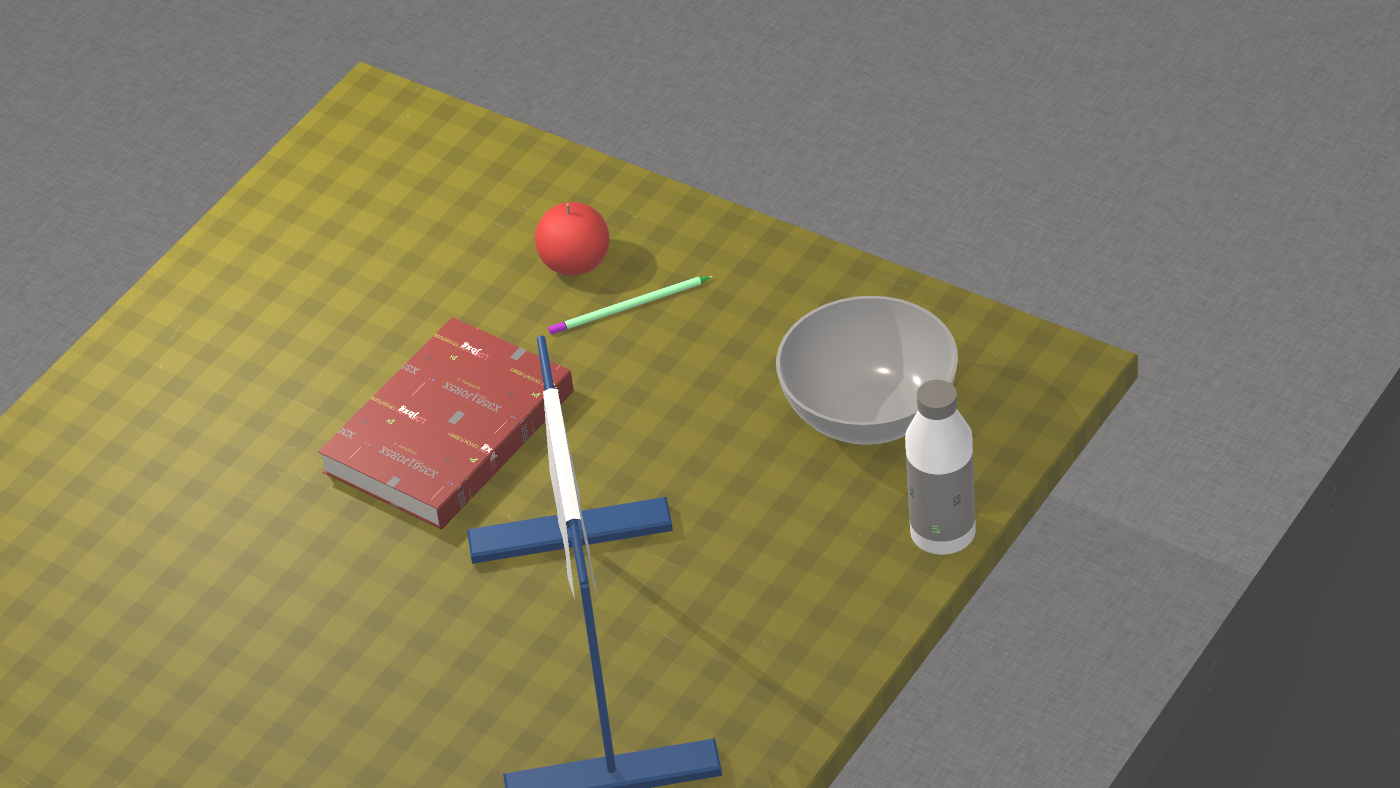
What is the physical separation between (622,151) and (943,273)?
42.5 centimetres

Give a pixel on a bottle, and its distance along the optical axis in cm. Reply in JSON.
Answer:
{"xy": [940, 472], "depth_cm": 288.5}

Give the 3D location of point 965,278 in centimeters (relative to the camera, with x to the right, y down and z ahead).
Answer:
(29.1, -12.6, 415.3)

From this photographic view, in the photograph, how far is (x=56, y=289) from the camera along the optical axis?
4.252m

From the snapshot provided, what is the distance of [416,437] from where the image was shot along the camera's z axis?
3.050 meters

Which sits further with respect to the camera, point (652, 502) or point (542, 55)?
point (542, 55)

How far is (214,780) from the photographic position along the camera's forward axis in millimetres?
2849

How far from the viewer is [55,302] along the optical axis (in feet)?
13.902

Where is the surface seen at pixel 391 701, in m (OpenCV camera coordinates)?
(-0.235, 0.234, 2.890)

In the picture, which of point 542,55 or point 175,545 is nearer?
point 175,545

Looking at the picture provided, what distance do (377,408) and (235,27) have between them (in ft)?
5.151

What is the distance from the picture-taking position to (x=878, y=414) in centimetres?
305.7

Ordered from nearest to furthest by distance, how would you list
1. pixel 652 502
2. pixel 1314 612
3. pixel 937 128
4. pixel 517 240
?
pixel 1314 612, pixel 652 502, pixel 517 240, pixel 937 128

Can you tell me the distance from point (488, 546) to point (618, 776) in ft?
0.851

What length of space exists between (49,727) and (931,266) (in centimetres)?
153.0

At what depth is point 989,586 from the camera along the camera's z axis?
12.591ft

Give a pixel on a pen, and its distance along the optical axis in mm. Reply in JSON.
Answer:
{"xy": [627, 304], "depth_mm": 3166}

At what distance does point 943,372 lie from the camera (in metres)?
3.048

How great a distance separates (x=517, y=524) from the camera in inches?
117.81
